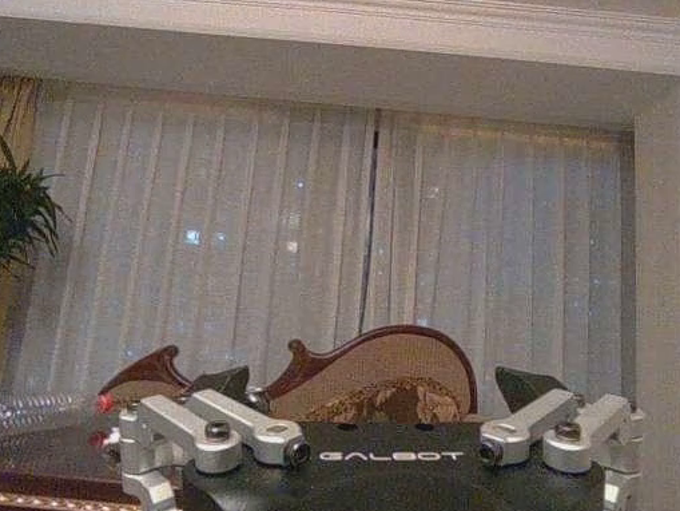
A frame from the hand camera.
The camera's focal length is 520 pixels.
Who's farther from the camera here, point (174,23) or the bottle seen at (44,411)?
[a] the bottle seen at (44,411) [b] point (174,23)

b

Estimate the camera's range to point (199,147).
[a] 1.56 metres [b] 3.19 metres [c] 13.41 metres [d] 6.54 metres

b

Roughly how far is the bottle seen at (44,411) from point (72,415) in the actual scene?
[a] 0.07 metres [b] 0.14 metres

a

